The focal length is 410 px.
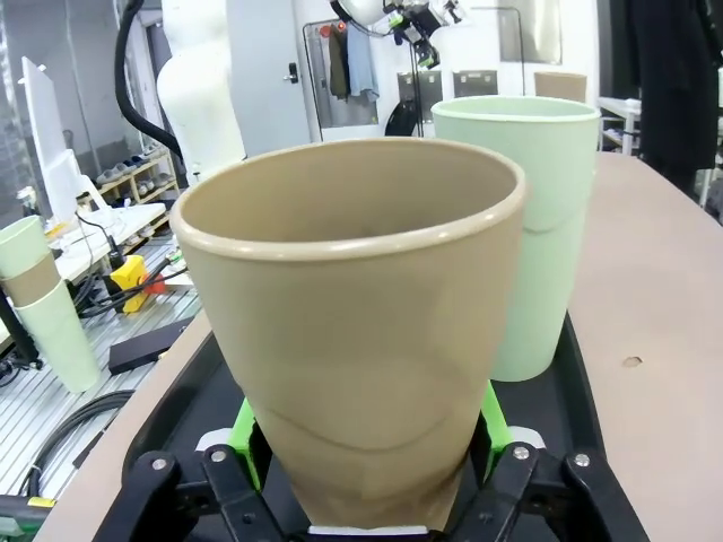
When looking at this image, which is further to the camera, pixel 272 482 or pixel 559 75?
pixel 559 75

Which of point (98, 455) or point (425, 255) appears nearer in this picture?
point (425, 255)

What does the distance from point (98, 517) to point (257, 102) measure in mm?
4195

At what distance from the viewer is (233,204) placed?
0.353 ft

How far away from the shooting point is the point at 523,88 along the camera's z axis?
3.299 m

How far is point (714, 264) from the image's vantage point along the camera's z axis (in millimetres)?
316

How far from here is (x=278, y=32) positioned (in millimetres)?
3386

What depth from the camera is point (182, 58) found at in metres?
0.513

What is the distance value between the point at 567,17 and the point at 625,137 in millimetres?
1573

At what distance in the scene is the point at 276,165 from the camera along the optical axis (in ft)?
0.376

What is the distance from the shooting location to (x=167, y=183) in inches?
120.58

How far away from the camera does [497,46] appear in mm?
3155

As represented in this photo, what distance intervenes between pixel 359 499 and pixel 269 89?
13.789 ft

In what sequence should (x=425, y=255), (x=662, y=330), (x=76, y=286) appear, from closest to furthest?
(x=425, y=255) → (x=662, y=330) → (x=76, y=286)

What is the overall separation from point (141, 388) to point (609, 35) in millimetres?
4293

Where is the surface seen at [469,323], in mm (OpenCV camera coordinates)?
(19, 7, 74)

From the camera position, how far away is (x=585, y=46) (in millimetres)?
2939

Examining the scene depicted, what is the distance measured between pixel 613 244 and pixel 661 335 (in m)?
0.151

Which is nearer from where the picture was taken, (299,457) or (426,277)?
(426,277)

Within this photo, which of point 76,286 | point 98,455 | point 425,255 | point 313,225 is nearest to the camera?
point 425,255

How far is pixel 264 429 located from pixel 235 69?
4.301 meters

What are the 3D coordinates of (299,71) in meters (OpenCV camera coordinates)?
(-0.622, -2.064, 3.576)

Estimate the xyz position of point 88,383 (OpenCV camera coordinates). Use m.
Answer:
(-0.394, 0.141, 0.483)
